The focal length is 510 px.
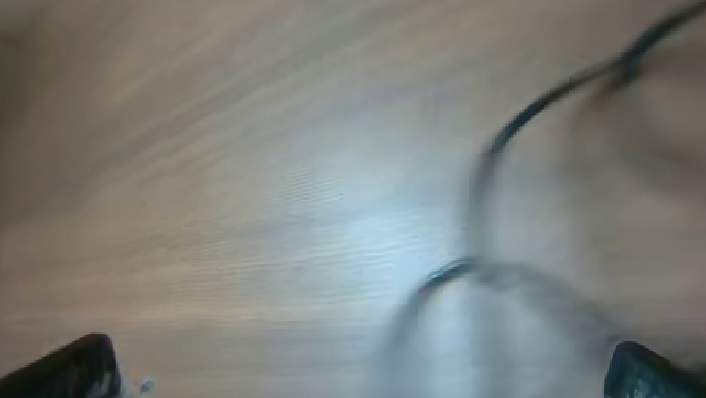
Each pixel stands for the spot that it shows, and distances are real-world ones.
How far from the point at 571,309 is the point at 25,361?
442 mm

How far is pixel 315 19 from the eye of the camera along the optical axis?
0.968 feet

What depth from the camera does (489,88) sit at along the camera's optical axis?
0.215 meters

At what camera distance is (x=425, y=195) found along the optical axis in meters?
0.224

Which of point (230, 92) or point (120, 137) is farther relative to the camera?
point (120, 137)

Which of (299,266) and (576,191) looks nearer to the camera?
(576,191)

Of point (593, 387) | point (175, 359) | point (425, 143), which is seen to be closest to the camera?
point (593, 387)

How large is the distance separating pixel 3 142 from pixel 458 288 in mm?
589

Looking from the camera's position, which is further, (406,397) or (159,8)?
(159,8)

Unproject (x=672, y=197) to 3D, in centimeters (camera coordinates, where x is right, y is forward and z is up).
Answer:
(10.6, 16.4, 0.1)

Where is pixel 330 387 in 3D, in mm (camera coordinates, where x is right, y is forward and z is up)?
(-10, 234, -86)

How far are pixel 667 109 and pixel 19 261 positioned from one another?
0.531 m

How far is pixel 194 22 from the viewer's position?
380mm

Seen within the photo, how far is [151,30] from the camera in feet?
1.380

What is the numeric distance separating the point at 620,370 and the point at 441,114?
0.503ft

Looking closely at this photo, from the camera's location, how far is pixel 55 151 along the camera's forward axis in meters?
0.488

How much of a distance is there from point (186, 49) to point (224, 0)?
4.7 centimetres

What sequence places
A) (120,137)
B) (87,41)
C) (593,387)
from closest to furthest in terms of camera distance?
1. (593,387)
2. (120,137)
3. (87,41)

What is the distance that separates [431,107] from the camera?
23.1 cm

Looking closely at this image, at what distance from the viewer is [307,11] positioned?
0.302 m

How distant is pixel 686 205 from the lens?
16.1cm

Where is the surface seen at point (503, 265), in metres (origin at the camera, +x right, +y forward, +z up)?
(0.058, 0.196, -0.025)

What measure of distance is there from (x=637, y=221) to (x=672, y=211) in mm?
11
